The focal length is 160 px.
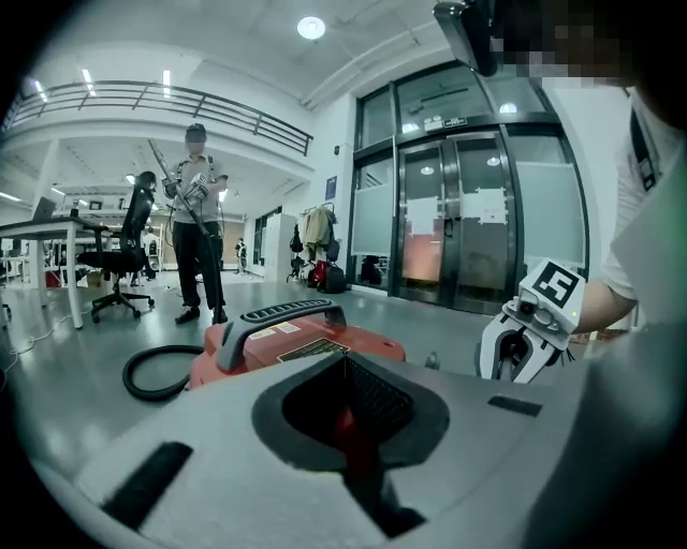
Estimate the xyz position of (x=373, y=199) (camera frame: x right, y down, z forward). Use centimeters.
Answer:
(52.6, -134.0, 278.3)

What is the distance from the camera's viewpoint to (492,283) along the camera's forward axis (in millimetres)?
1597

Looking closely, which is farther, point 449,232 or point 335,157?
point 335,157

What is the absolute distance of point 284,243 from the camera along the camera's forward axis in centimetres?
365.5

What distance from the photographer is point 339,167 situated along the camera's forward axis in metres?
2.860

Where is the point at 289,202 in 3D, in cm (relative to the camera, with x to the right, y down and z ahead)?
(-155.3, -202.1, 424.7)

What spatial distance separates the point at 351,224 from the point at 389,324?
2242 millimetres

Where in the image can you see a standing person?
(199, 225)

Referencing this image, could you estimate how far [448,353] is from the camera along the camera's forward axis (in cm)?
87.2

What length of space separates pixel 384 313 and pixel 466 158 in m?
2.383

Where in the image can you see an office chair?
(129,247)

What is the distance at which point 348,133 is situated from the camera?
108.58 inches

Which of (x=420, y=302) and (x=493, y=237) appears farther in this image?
(x=420, y=302)

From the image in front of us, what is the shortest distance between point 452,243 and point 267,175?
3994 millimetres

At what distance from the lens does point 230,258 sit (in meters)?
6.600

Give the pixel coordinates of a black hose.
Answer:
[129,375]

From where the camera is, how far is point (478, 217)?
165.5 centimetres

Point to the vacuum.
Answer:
[290,338]

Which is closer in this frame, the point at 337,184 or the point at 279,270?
the point at 337,184

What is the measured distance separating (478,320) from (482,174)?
185.4cm

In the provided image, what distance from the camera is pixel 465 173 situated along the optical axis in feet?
5.527
